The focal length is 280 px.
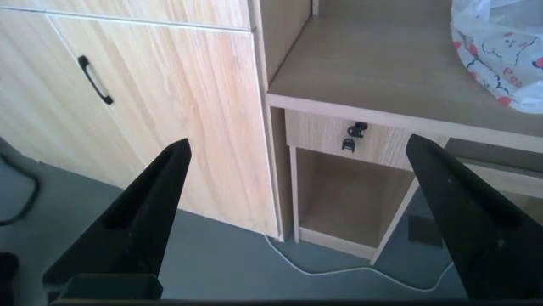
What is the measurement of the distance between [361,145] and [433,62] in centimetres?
20.9

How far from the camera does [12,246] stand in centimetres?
111.3

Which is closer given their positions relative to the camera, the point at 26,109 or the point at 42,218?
the point at 26,109

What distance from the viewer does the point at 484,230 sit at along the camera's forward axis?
0.080m

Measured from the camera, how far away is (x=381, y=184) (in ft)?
3.352

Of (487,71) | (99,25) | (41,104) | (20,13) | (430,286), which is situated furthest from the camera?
(430,286)

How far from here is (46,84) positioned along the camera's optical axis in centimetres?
72.5

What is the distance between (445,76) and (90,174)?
1282mm

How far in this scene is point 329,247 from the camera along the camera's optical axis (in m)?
1.027

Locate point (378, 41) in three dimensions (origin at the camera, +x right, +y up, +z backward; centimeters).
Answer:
(22.6, 25.0, -58.7)

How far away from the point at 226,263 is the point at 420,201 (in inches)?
31.37

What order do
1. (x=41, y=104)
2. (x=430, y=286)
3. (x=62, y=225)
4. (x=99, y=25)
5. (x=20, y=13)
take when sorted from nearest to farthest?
(x=99, y=25), (x=20, y=13), (x=41, y=104), (x=430, y=286), (x=62, y=225)

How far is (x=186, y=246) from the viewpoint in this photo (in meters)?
1.062

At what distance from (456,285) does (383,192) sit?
0.383 metres

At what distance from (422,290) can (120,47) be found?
1.114 metres

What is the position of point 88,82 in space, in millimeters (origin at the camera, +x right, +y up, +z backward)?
(-436, 183, -650)

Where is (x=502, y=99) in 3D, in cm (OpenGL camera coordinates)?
(36.4, 9.4, -43.7)

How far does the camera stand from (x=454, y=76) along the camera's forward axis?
0.498m

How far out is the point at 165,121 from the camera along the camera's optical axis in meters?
0.669

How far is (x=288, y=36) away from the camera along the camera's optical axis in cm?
55.5

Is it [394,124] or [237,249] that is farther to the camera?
[237,249]

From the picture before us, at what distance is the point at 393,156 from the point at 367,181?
0.518 meters
